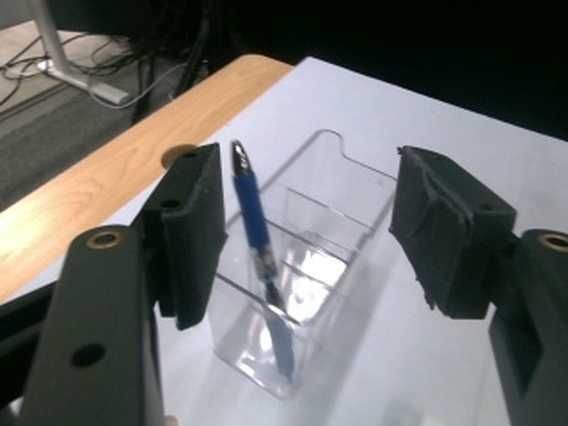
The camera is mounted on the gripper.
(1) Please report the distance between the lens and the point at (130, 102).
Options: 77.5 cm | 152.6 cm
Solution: 152.6 cm
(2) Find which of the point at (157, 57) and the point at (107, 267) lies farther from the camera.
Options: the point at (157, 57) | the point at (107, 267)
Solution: the point at (157, 57)
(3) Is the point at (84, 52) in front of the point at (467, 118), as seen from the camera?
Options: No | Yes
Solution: No
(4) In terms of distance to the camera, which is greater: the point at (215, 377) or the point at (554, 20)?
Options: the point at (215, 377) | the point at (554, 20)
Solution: the point at (554, 20)
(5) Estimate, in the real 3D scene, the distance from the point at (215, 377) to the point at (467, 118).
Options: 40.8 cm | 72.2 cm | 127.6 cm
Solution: 40.8 cm
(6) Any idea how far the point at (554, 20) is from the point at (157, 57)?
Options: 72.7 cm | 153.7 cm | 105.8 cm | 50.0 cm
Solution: 153.7 cm
